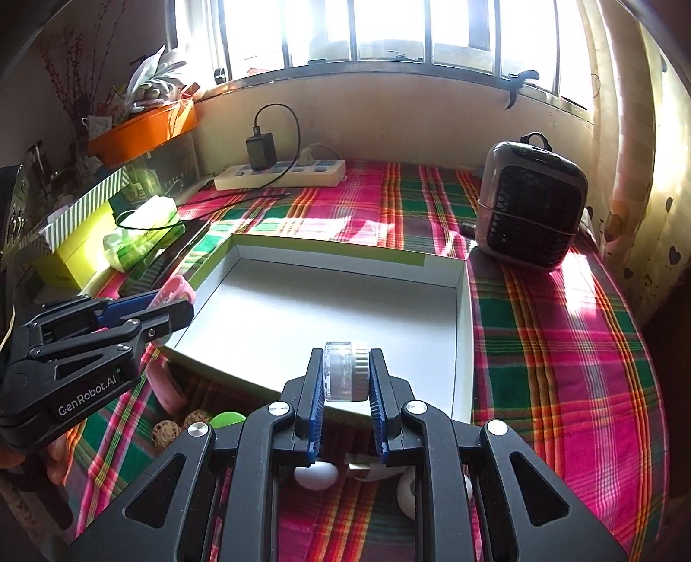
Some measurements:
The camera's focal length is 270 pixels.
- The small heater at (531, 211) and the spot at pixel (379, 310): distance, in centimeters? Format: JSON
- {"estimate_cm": 17.9}
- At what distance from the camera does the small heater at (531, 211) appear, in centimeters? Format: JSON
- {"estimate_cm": 20.2}
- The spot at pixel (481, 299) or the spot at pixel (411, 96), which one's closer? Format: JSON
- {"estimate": "spot at pixel (481, 299)"}
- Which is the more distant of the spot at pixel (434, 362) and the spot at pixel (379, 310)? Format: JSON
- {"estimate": "spot at pixel (379, 310)"}
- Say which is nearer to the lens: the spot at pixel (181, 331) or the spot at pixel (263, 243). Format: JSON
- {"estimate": "spot at pixel (181, 331)"}
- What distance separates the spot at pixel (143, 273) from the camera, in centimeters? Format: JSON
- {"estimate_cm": 28.2}
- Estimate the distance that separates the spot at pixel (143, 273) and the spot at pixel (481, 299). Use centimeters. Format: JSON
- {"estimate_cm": 40.3}
